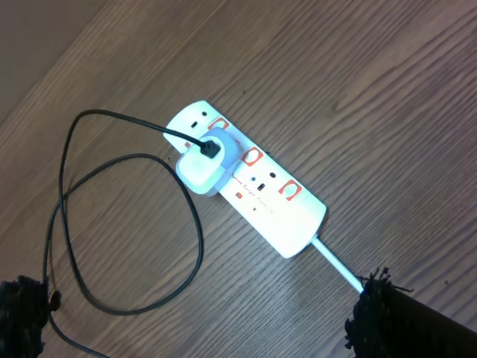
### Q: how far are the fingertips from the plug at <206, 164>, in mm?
237 mm

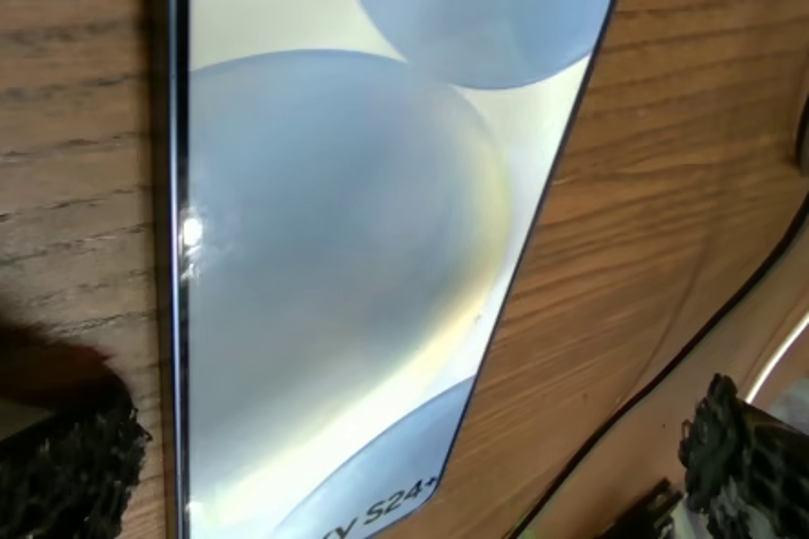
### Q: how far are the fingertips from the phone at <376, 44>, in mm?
59 mm

